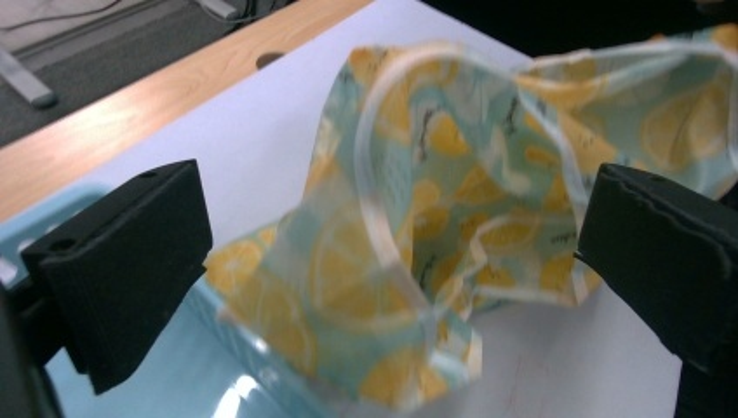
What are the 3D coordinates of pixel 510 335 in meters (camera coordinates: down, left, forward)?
(0.102, -0.115, 0.304)

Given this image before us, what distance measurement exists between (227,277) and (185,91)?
0.861ft

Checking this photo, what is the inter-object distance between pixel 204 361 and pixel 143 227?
23.1cm

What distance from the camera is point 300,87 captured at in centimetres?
43.2

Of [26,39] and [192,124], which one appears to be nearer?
[192,124]

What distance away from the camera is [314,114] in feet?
1.356

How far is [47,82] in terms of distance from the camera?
3.964 ft

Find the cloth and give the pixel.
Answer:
[436, 235]

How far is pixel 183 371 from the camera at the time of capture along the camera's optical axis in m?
0.254

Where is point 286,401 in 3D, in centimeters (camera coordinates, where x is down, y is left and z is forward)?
(11.8, 5.1, 23.1)

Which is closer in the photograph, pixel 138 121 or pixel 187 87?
pixel 138 121

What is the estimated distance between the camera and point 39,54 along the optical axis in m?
1.273

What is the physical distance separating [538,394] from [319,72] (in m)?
0.396

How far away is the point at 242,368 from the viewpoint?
26.0 centimetres

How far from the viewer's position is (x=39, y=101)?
3.702 ft

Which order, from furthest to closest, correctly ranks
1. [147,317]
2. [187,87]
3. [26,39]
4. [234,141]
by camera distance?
1. [26,39]
2. [187,87]
3. [234,141]
4. [147,317]

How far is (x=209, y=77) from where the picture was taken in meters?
0.451
